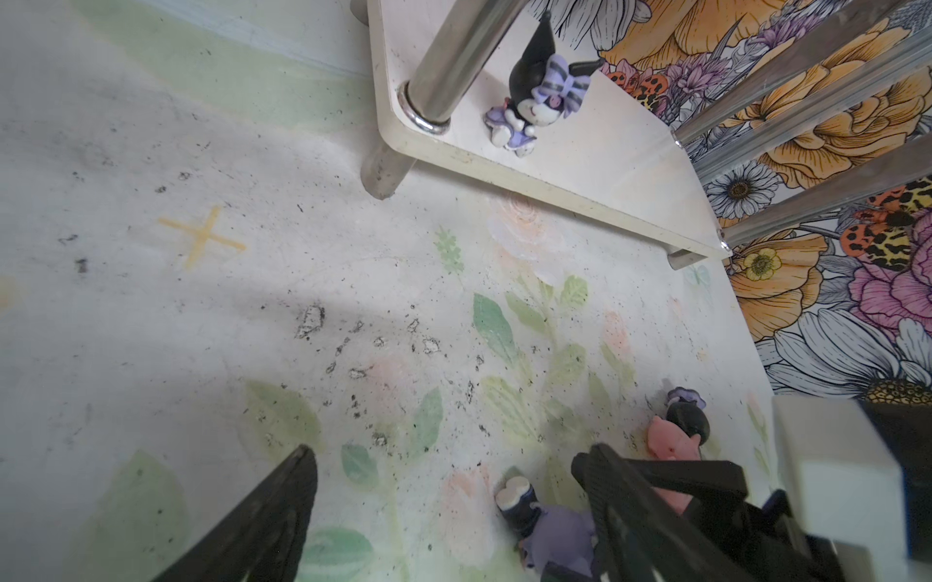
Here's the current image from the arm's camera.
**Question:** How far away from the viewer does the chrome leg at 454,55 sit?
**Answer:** 13.9 cm

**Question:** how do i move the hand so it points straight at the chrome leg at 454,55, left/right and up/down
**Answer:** 0.2 cm right, then 10.5 cm up

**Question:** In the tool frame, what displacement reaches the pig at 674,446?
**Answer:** 18.5 cm right, then 15.0 cm down, then 12.1 cm forward

